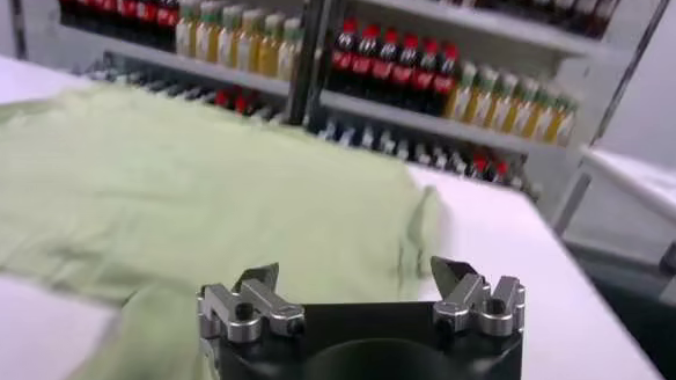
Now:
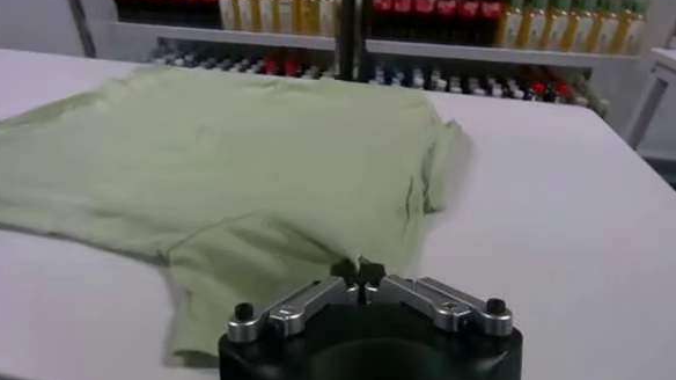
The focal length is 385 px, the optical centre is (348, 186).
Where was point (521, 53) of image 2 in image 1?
[466, 129]
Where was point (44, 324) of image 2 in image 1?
out of view
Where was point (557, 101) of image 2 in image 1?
[495, 181]
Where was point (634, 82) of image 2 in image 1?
[563, 172]
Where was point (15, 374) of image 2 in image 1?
out of view
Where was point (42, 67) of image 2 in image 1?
out of view
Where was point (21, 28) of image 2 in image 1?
out of view
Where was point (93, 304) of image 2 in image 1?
out of view
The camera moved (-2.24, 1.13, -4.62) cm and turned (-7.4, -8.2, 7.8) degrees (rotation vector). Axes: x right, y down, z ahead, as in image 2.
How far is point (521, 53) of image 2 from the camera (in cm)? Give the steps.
Match in image 1: (466, 129)
Lens distortion: small
Corrected for the turn = (466, 129) rotated by (7.4, 8.2, -7.8) degrees = (521, 51)
Disparity in y = 51 − 53 = -2 px, too small to triangulate
Depth by eye ≈ 126.1 cm
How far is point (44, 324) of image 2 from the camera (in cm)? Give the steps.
Match in image 1: out of view, so can't triangulate
Depth by eye ≈ 25.4 cm
